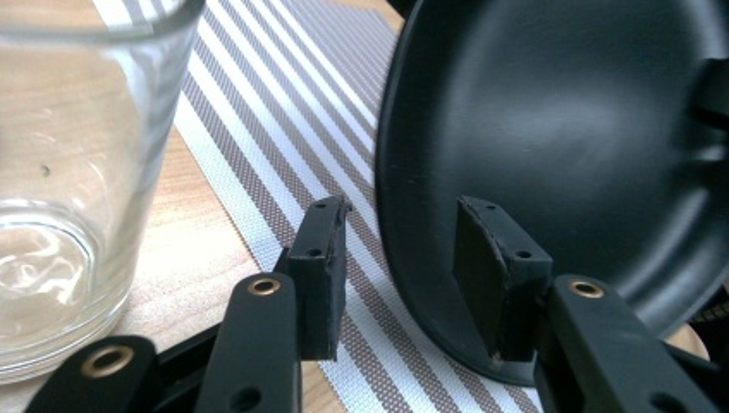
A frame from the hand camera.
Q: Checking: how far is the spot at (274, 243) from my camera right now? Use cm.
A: Around 17.2 cm.
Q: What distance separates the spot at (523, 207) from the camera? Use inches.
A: Around 6.8 in.
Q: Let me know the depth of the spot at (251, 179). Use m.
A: Around 0.189 m.
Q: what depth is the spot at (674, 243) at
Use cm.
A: Around 19.4 cm.
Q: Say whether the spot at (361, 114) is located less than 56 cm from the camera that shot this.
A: Yes.
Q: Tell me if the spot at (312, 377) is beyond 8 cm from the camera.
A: Yes.
